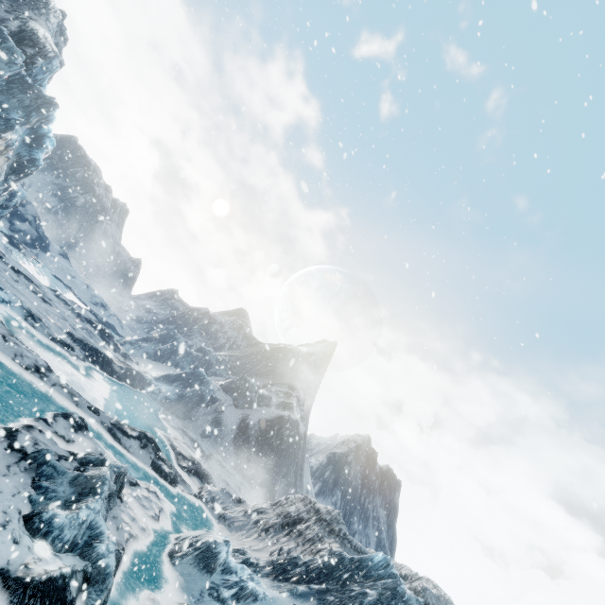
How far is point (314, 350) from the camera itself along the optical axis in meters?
76.1

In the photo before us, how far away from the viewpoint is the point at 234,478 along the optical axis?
33.2 m

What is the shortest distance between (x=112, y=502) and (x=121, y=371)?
23.0 m

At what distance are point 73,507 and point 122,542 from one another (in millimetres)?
2535

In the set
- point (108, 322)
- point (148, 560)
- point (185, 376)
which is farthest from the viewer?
point (108, 322)

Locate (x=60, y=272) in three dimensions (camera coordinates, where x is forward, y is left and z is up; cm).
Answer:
(5975, 4771, 588)

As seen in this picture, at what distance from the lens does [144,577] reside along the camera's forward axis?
32.1 feet

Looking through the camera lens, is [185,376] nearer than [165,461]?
No

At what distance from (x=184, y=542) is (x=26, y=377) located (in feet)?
33.6

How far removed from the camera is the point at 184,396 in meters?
37.8

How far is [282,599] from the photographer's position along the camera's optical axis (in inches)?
469

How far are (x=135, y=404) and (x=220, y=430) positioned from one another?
14415 millimetres

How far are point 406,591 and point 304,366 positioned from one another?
5452 centimetres

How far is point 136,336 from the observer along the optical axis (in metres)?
70.4

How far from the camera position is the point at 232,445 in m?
39.2

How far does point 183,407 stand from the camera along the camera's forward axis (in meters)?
37.2

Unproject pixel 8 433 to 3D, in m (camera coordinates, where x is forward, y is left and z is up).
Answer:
(9.29, 9.04, -4.02)

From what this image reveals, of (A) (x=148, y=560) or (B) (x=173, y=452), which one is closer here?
(A) (x=148, y=560)

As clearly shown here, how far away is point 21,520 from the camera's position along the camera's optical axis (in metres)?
7.25

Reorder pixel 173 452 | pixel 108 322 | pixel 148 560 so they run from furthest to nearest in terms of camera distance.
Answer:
pixel 108 322 → pixel 173 452 → pixel 148 560

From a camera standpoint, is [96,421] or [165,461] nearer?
[96,421]

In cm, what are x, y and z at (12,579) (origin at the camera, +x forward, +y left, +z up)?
(591, 566, -540)

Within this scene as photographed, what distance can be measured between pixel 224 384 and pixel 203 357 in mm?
12719
